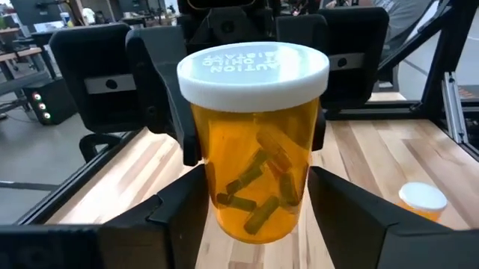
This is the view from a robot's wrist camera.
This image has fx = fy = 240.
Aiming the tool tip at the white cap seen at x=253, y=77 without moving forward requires 1 cm left and 5 cm up.
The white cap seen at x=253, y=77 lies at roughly 7 cm from the camera.
